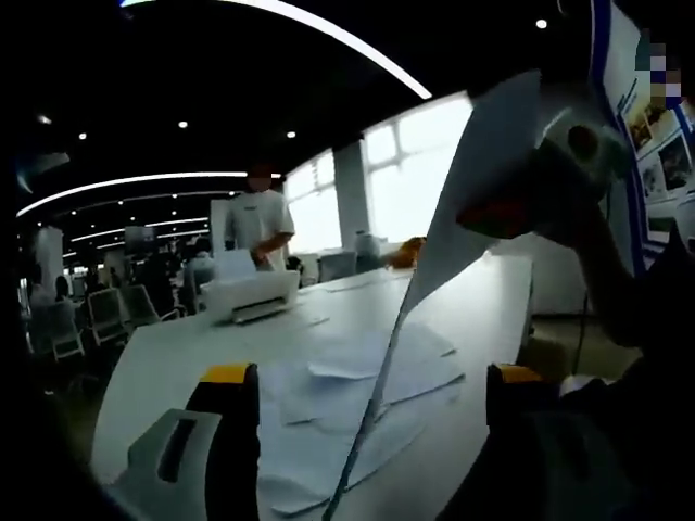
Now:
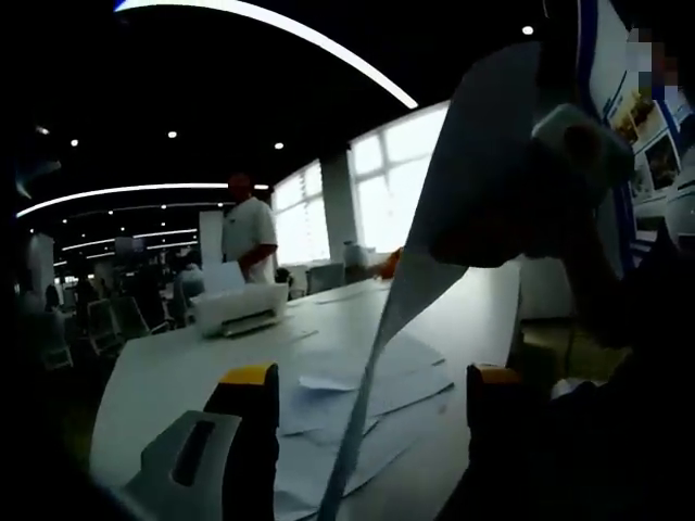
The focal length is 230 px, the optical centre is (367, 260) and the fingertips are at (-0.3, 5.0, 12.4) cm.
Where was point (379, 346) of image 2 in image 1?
[395, 330]
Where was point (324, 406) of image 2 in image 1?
[332, 394]
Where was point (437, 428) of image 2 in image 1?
[446, 419]
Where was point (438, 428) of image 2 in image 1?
[447, 419]
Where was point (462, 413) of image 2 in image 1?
[477, 408]
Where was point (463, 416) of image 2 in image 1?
[480, 412]
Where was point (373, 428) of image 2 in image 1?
[381, 417]
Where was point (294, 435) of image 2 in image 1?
[302, 423]
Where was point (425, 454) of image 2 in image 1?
[433, 445]
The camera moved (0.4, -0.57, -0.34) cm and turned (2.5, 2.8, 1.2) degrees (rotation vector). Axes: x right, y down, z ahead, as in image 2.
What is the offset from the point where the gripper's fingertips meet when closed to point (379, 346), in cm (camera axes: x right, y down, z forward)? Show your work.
In image 1: (395, 330)
Lens distortion: small
With the camera's turn undone = (395, 330) rotated by (-2.5, -2.8, -1.2) degrees = (386, 340)
Parallax in x = 386 − 379 = 7 px, too small to triangulate
Estimated depth ≈ 13.9 cm
Right of the camera ≈ 0.7 cm
Down from the camera ≈ 5.5 cm
Offset = (right, down, depth) − fingertips = (0.7, 5.5, 13.9) − (-0.3, 5.0, 12.4) = (1.0, 0.5, 1.5) cm
Between the fingers? maybe
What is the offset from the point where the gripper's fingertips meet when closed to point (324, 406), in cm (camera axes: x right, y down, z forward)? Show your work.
In image 1: (332, 394)
Lens distortion: too large to triangulate
Estimated depth ≈ 30.8 cm
Right of the camera ≈ -7.0 cm
Down from the camera ≈ 23.3 cm
Offset = (right, down, depth) − fingertips = (-7.0, 23.3, 30.8) − (-0.3, 5.0, 12.4) = (-6.7, 18.3, 18.4) cm
Between the fingers? no
